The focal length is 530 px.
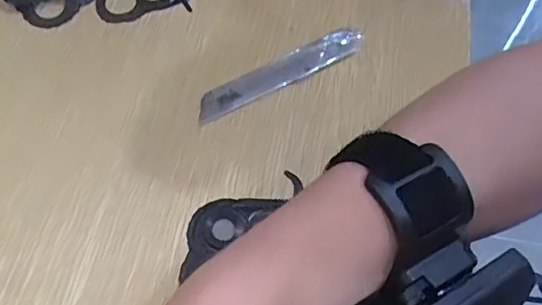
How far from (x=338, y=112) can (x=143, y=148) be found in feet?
0.352

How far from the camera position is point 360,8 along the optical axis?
32.5cm

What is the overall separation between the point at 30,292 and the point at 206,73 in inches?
5.68

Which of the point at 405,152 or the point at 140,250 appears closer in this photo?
the point at 405,152

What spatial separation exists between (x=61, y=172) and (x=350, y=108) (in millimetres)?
157

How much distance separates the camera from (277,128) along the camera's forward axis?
290 mm

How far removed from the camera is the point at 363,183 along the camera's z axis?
19.7 cm

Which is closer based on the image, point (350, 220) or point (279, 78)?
point (350, 220)

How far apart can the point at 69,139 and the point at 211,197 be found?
0.082 meters

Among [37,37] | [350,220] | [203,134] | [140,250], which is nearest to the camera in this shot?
[350,220]

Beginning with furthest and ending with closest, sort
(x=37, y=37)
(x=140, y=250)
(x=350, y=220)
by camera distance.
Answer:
(x=37, y=37)
(x=140, y=250)
(x=350, y=220)

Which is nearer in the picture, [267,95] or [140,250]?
[140,250]

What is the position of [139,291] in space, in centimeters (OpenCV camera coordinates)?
(-6.0, 6.3, 24.1)

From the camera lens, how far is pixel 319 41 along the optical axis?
311 millimetres

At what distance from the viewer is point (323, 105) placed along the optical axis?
297 mm

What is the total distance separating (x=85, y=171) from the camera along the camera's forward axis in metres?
0.271

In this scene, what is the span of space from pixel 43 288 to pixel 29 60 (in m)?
0.136

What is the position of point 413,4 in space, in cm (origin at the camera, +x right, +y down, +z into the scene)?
(8.9, -9.3, 33.2)

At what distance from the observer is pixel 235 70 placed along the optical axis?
0.305 m

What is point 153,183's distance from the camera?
0.885ft

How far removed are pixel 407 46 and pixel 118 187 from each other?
19.2 centimetres

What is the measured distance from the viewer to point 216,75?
0.302 metres

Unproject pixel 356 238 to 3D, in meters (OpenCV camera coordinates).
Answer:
(0.030, 0.031, 0.189)
